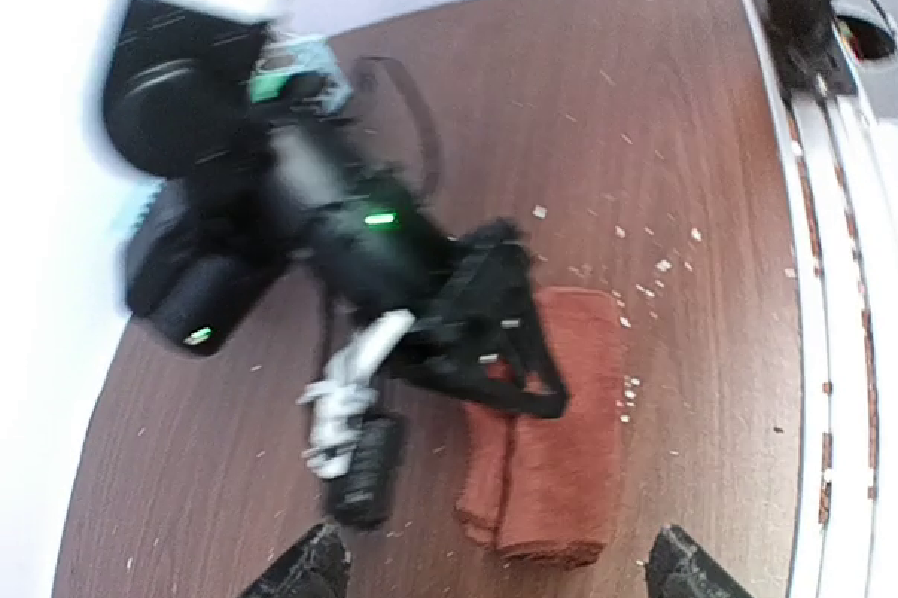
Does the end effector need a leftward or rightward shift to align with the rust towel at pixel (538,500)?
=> That's right.
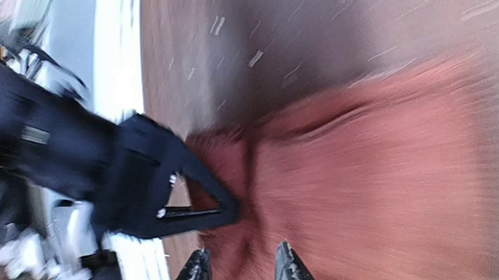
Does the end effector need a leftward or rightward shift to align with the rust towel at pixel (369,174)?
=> That's right.
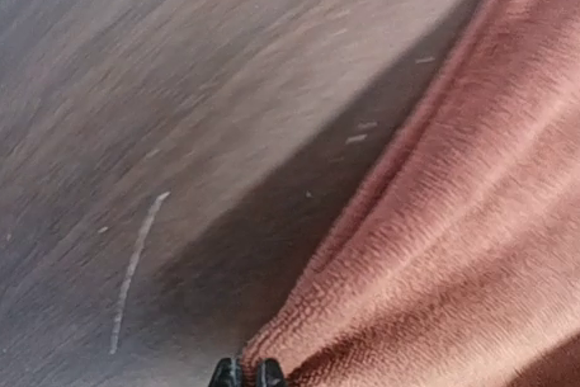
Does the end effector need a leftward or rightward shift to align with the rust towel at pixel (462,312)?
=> That's right.
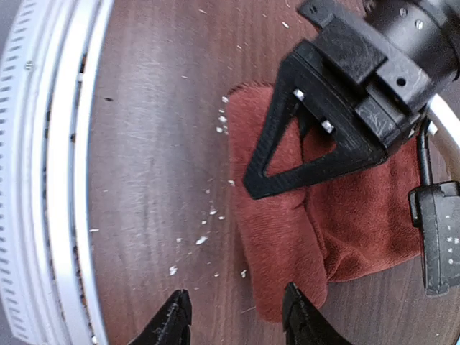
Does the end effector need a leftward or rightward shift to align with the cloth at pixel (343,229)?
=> That's right.
